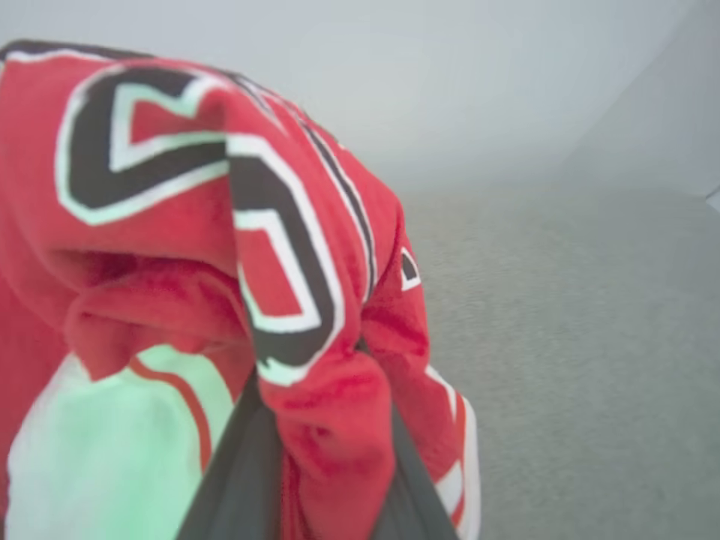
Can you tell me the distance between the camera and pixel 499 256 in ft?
1.18

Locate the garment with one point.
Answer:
[141, 226]

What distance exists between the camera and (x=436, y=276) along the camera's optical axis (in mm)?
318

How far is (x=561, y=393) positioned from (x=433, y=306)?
106mm

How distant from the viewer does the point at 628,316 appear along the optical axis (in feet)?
1.15

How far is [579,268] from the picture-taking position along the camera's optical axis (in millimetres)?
381

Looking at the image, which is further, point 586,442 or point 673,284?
point 673,284

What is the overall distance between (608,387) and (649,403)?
0.110 ft

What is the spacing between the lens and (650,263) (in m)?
0.43

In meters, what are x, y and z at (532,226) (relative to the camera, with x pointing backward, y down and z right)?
(-0.412, -0.047, 0.182)

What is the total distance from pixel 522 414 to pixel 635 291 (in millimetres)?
218

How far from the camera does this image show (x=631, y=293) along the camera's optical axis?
37.8cm

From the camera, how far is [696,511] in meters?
0.25

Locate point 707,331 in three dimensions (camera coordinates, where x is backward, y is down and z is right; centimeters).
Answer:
(-37.4, 5.8, 33.1)

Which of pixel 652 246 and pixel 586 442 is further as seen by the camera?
pixel 652 246

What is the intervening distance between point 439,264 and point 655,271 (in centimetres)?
26.2

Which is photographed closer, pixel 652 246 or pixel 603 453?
pixel 603 453

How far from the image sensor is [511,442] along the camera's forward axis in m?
0.24
